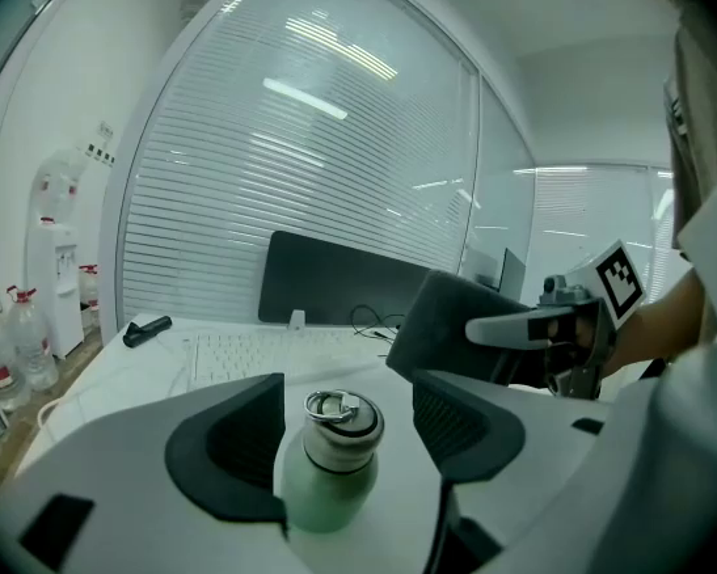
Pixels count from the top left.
Which is the far one, the spot at pixel [448, 303] or the spot at pixel [195, 186]?
A) the spot at pixel [448, 303]
B) the spot at pixel [195, 186]
B

Quick one: the spot at pixel [464, 125] or the spot at pixel [299, 283], which is farther out from the camera?
A) the spot at pixel [464, 125]
B) the spot at pixel [299, 283]
A

Camera-to-spot at pixel [511, 228] range?
A) 124.2 centimeters
B) 62.9 centimeters
C) 31.8 centimeters
A

Now determine: the spot at pixel [171, 273] or the spot at pixel [370, 450], which is farther from the camera?
A) the spot at pixel [370, 450]
B) the spot at pixel [171, 273]
B

dist the spot at pixel [370, 450] to the spot at pixel [299, 283]?
A) 70.7 centimeters
B) 45.0 centimeters
C) 111.0 centimeters
D) 28.7 centimeters
B

If you stretched a string from the spot at pixel [171, 273] straight to the spot at pixel [448, 303], how long would it be?
A) 173.9 centimeters
B) 56.9 centimeters
C) 32.6 centimeters
D) 99.5 centimeters
B

